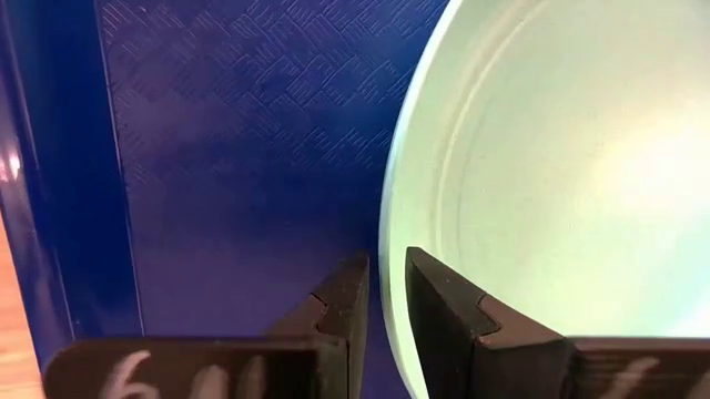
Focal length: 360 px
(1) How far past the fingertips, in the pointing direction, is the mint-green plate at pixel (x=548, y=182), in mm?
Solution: ~40 millimetres
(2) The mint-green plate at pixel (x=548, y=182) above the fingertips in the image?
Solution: yes
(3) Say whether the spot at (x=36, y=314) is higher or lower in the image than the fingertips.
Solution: lower
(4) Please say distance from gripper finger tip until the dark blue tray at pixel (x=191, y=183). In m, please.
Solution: ~0.07 metres
